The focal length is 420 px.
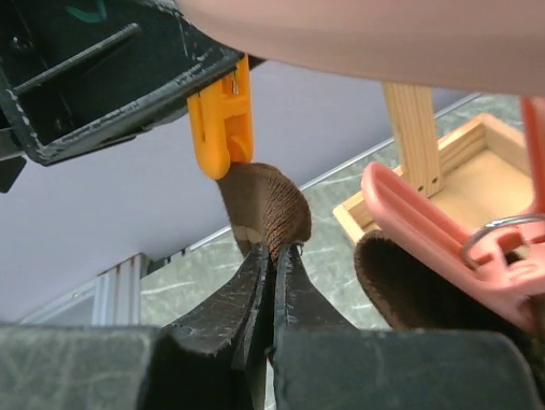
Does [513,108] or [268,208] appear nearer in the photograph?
[268,208]

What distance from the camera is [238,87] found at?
144mm

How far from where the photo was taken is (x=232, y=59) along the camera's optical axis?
12.3 centimetres

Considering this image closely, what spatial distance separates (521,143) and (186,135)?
439 mm

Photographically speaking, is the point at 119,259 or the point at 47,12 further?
the point at 119,259

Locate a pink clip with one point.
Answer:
(476, 246)

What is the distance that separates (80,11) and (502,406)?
15.2cm

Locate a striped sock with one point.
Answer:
(267, 214)

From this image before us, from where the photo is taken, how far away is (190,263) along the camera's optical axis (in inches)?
26.77

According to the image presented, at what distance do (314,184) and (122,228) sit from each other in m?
0.323

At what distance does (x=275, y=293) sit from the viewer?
10.3cm

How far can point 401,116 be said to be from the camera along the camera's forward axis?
44.7cm

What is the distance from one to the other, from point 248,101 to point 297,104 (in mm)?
491

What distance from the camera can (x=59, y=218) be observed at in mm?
663

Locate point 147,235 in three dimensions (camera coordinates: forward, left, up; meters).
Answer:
(0.723, 0.210, -0.051)

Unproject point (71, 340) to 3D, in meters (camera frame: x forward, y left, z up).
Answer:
(0.034, 0.016, -0.011)

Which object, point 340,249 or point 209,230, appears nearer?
point 340,249

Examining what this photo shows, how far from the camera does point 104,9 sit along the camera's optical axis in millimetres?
132

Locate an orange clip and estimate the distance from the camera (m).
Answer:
(220, 122), 0.144 m

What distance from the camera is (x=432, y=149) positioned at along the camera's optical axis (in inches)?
19.81
